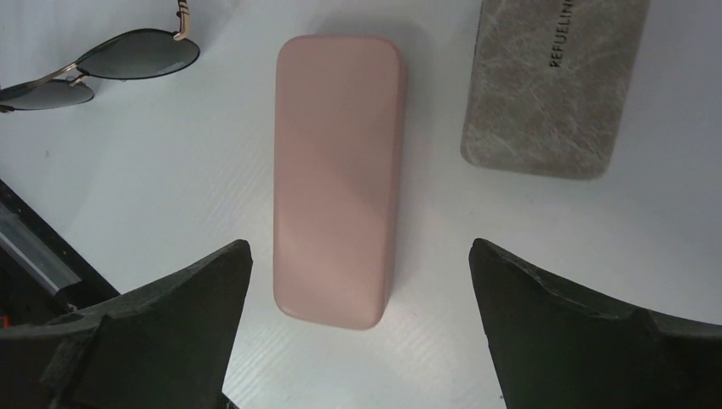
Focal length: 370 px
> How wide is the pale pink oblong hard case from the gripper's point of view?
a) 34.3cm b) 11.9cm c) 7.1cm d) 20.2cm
c)
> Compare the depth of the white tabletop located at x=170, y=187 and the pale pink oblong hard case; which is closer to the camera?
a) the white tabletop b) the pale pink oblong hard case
b)
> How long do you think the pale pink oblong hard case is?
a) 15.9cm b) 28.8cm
a)
